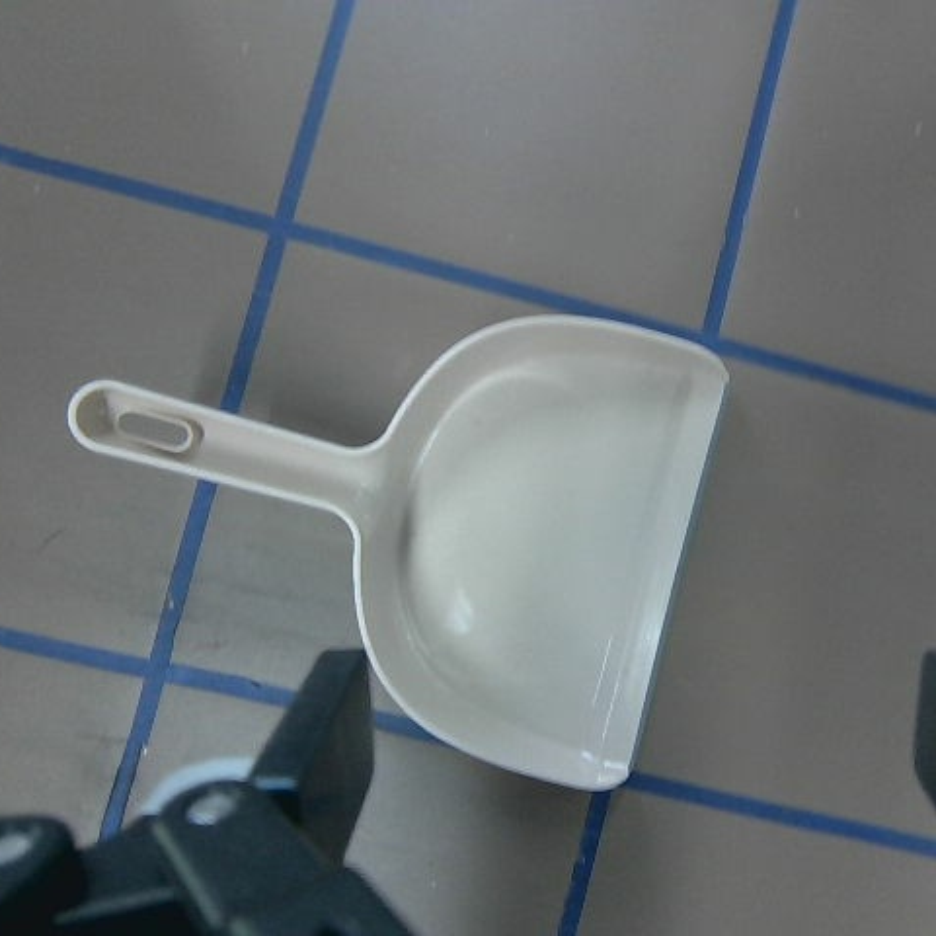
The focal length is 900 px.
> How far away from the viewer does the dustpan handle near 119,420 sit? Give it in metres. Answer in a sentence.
The dustpan handle near 119,420 is at a depth of 0.440 metres.
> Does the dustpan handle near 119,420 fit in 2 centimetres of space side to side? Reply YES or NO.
NO
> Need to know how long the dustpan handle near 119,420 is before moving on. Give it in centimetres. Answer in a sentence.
The physical length of the dustpan handle near 119,420 comes to roughly 13.7 centimetres.
